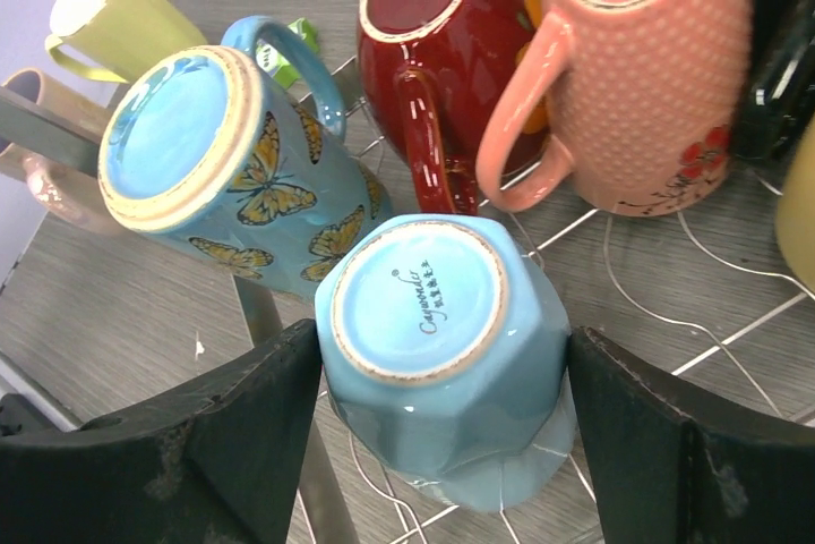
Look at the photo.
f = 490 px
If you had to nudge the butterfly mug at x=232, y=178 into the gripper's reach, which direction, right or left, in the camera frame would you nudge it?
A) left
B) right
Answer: B
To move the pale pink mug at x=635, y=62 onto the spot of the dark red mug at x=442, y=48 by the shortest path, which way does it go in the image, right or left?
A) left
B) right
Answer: A
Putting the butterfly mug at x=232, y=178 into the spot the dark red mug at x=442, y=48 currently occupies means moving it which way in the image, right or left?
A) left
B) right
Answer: B
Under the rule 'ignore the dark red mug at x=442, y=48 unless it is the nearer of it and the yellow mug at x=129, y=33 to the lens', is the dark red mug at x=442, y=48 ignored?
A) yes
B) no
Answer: B
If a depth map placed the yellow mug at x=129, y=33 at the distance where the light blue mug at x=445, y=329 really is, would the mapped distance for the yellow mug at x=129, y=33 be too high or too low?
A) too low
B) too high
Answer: A
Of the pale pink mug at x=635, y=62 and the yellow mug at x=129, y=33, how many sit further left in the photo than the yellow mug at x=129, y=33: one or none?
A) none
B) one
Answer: A
